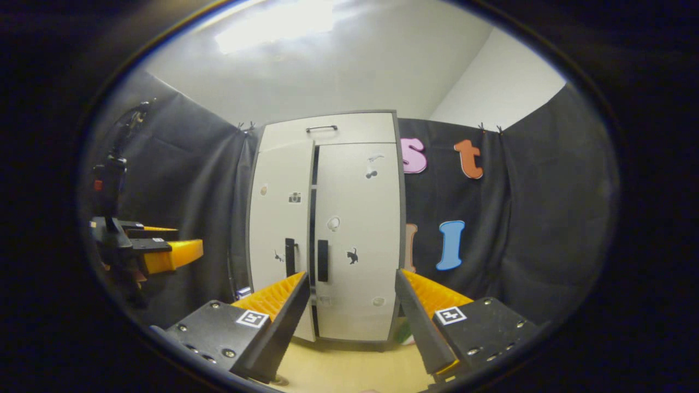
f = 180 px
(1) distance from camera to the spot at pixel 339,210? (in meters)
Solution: 0.504 meters
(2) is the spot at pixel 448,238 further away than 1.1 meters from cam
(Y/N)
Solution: N
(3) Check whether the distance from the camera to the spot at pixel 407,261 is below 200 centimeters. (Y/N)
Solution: Y
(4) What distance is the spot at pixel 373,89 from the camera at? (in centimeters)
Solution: 189.3 centimeters
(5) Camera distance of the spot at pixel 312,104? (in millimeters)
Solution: 2140 millimeters
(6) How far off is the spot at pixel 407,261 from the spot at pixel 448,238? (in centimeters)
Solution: 26.9 centimeters
